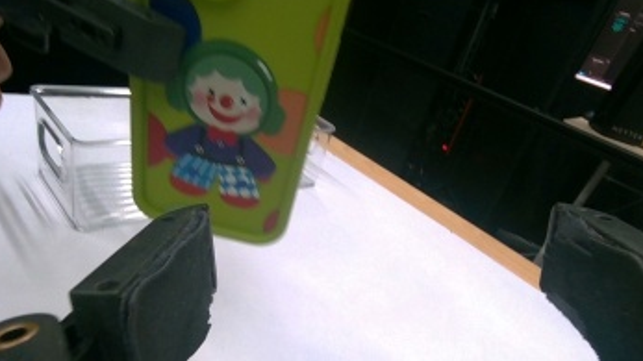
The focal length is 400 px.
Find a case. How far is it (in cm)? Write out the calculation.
Position in the image: (223, 119)
Opposite edges: (132, 109), (317, 109)
Apparent size = 317 - 132 = 185 px
True size: about 7.6 cm
Depth = focal length * true size / apparent size = 400 * 7.6 / 185 = 16.4 cm
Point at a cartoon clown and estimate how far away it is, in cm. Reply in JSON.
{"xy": [223, 89], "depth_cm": 15.9}
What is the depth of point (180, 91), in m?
0.16
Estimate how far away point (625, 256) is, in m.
0.07
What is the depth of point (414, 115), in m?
1.64
